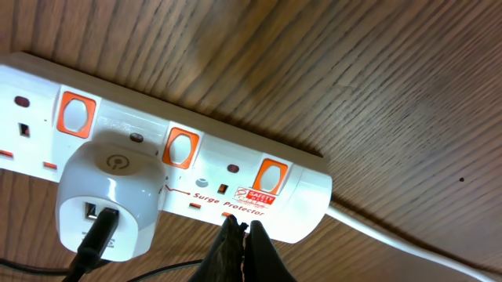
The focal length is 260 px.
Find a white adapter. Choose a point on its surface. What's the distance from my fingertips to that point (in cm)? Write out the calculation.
Where the fingertips would meet: pixel (248, 233), depth ~ 9.5 cm
White adapter: pixel (112, 177), depth ~ 11.1 cm
Ahead = object depth - fingertip depth = 11.1 - 9.5 = 1.6 cm
Right of the fingertips ~ -5.9 cm
Down from the fingertips ~ -1.8 cm
Total distance = sqrt(ahead**2 + right**2 + down**2) = sqrt(1.6**2 + (-5.9)**2 + (-1.8)**2) = 6.4 cm
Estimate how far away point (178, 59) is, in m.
0.136
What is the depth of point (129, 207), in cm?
11.6
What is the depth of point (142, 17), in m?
0.125
